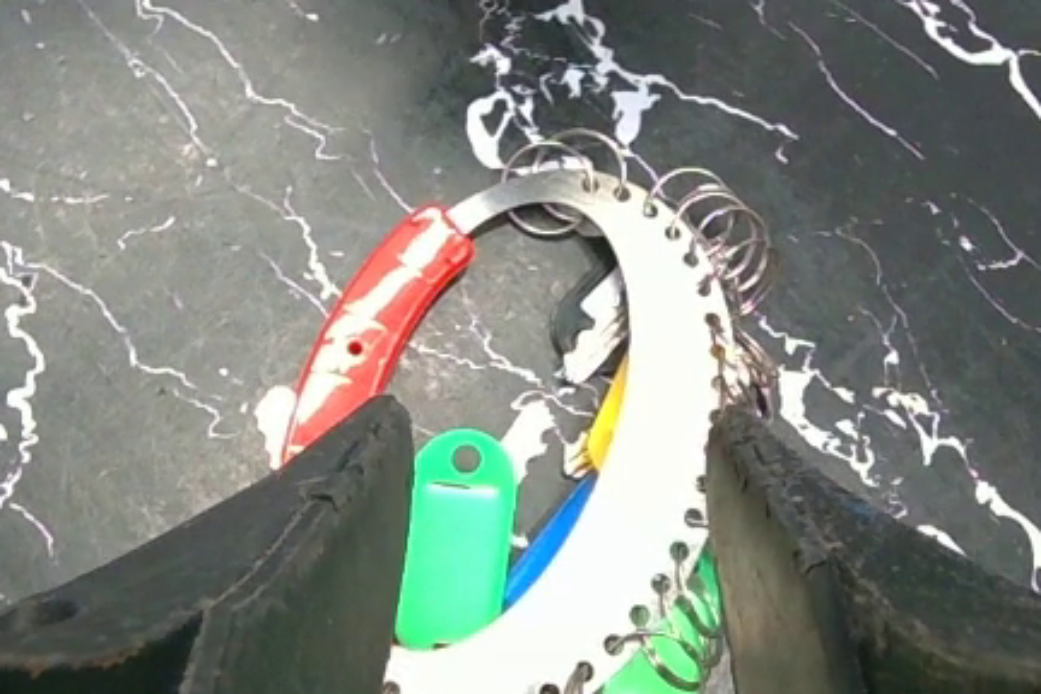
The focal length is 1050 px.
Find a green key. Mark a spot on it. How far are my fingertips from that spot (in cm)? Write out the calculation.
Where the fingertips would meet: at (554, 421), depth ≈ 14.9 cm
Green key: at (466, 490), depth ≈ 21.3 cm
Forward = object depth − fingertip depth = 21.3 − 14.9 = 6.4 cm
Right of the fingertips ≈ -1.9 cm
Down from the fingertips ≈ 2.2 cm
Total distance = √(forward² + right² + down²) = √(6.4² + (-1.9)² + 2.2²) = 7.0 cm
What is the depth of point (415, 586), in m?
0.209
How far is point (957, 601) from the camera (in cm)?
7.7
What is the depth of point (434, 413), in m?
0.235
